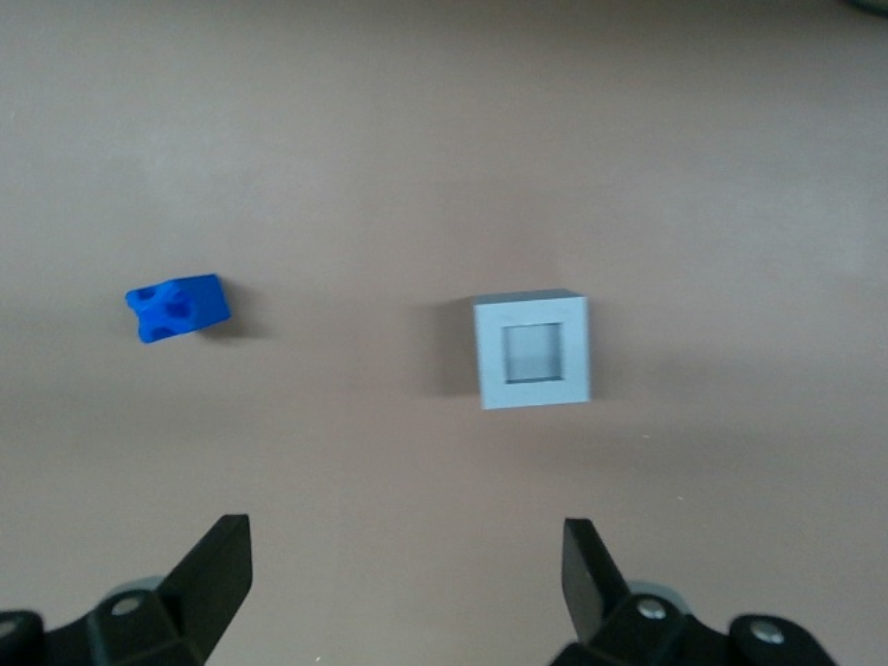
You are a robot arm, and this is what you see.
[request] What width must the gripper clear to close on the small bright-blue plastic block at 176,305?
Options: 0.6 in | 1.0 in | 0.4 in | 1.7 in
[reply] 1.7 in
